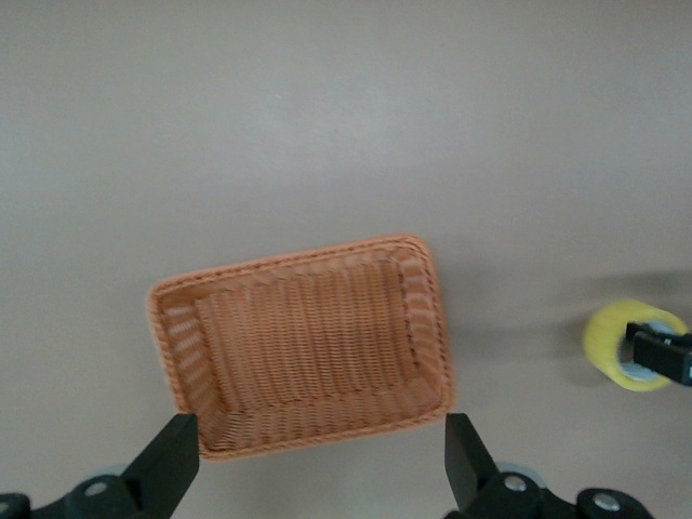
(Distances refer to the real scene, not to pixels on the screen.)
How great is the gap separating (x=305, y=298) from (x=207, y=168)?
0.681 feet

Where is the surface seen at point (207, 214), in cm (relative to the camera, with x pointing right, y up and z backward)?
(-18.3, 6.4, -53.7)

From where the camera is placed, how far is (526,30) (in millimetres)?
502

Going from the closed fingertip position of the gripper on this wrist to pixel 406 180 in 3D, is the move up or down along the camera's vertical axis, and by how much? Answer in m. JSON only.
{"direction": "up", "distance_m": 0.169}

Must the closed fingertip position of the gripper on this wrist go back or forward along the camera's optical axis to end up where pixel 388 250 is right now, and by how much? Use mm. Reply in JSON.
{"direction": "forward", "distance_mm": 338}

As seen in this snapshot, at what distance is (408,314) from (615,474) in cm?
39.8

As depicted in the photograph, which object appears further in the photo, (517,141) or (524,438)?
(524,438)

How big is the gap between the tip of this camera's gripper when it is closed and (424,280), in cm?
34.8

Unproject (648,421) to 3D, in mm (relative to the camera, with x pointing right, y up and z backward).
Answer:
(427, -224, -593)

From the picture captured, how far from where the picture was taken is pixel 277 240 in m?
0.543

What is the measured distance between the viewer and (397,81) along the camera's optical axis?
51.1 cm

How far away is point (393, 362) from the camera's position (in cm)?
56.6

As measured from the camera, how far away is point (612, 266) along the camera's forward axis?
554 mm

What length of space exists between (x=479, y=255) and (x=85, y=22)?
561mm

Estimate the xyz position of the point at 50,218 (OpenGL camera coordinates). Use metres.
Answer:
(-0.386, 0.058, -0.536)

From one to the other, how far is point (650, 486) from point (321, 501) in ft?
1.582

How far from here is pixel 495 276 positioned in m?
0.554

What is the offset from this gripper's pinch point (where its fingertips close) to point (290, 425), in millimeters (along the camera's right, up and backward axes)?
(-66, -147, -379)

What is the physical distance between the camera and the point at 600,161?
1.737ft

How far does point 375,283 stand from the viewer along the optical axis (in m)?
0.546

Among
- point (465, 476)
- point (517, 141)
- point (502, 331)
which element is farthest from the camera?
point (502, 331)

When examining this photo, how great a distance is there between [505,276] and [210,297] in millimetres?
390

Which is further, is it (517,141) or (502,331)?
(502,331)

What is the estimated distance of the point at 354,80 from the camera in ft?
1.674

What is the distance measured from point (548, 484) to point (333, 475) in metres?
0.315

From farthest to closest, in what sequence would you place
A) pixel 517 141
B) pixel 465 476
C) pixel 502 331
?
1. pixel 502 331
2. pixel 517 141
3. pixel 465 476
